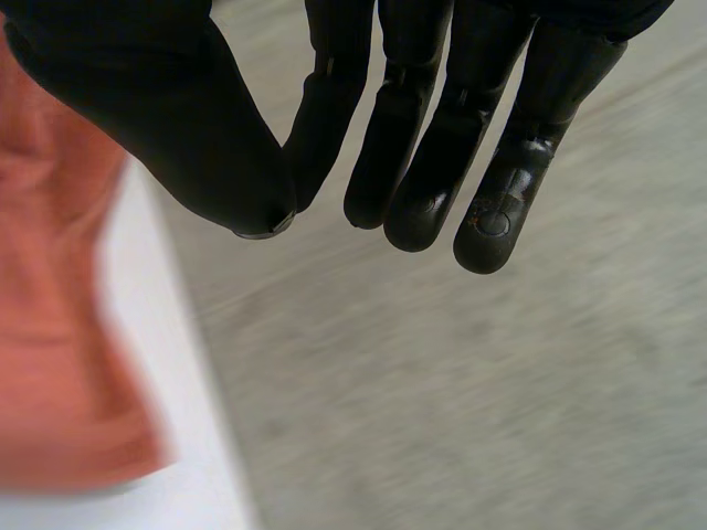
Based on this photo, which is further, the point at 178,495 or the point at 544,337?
the point at 544,337

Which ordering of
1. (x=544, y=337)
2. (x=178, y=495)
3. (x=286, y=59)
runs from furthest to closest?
(x=286, y=59) → (x=544, y=337) → (x=178, y=495)

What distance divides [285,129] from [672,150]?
0.57m

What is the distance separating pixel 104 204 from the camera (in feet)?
2.01

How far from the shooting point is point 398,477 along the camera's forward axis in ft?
1.87

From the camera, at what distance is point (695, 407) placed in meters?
0.51

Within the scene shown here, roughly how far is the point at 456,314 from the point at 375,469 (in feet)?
0.77

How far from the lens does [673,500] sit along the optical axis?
496 millimetres

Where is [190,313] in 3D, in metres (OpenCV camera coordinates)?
(-0.255, 0.083, 0.697)

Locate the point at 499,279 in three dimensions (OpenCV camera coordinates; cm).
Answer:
(20.7, 2.6, 60.0)

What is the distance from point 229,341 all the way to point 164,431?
0.18m

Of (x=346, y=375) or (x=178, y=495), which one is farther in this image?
(x=346, y=375)

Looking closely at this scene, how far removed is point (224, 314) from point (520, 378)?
44.0 cm

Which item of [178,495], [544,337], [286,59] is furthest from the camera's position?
[286,59]

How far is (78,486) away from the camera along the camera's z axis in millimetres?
387

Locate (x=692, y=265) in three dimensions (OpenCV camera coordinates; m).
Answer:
(0.436, 0.005, 0.549)

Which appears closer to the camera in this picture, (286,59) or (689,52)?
(689,52)

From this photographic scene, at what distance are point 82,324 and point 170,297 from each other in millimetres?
189

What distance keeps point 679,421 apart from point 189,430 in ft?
1.98

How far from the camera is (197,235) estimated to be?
0.73m

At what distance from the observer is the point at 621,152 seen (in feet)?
1.98

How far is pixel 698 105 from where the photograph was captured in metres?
0.59

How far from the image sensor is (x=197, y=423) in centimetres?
58.8
